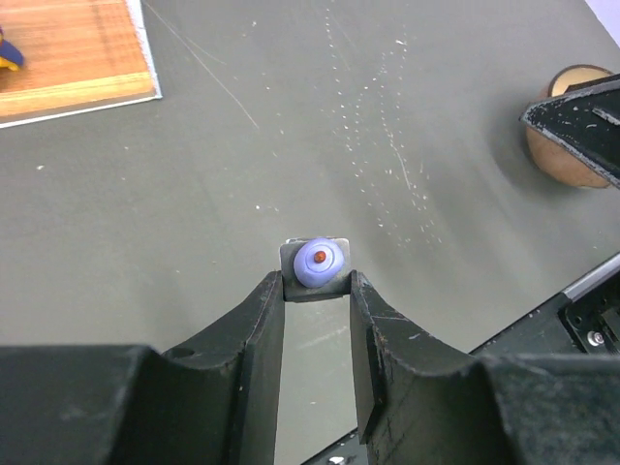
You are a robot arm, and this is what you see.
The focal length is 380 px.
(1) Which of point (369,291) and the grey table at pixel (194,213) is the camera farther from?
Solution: grey table at pixel (194,213)
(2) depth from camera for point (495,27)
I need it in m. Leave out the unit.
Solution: 0.466
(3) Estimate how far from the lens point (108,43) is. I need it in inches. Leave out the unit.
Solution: 12.6
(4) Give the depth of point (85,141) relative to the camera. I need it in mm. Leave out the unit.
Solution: 303
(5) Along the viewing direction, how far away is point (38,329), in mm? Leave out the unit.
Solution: 257
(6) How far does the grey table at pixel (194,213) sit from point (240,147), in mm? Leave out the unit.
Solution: 73
